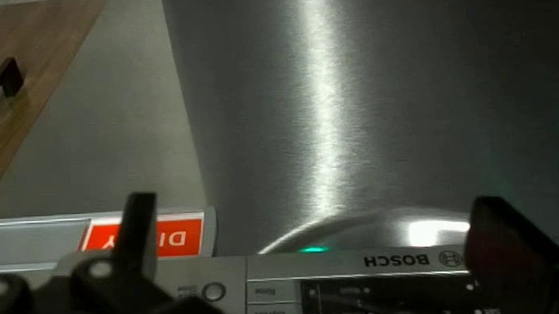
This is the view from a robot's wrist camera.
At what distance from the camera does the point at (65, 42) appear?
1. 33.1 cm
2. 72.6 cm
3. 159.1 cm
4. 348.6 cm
2. 72.6 cm
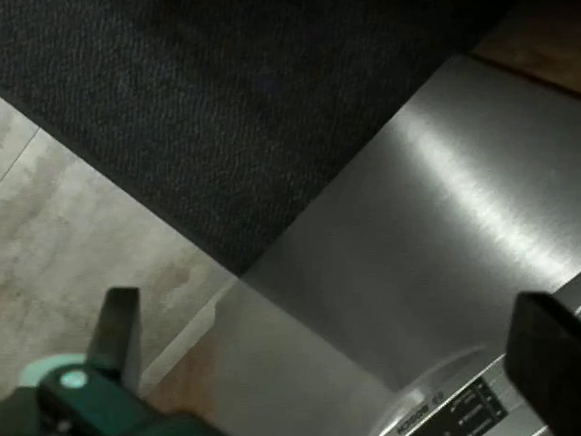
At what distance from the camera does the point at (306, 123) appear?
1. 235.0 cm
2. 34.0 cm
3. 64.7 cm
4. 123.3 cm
4. 123.3 cm
